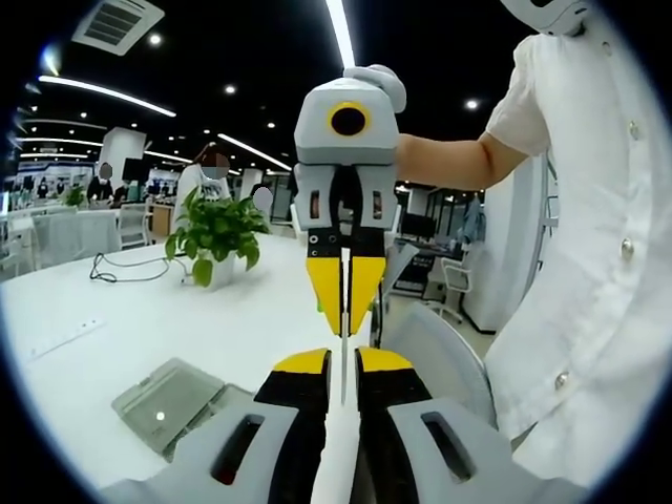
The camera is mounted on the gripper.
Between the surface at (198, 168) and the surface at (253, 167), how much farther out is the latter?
Around 3.53m
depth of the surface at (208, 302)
Around 0.52m
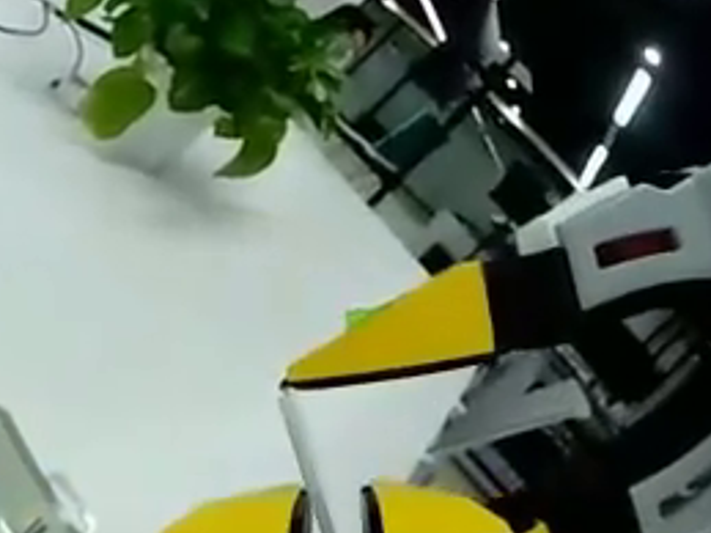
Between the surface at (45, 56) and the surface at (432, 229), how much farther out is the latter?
Around 4.36m
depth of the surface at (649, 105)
Around 4.17m
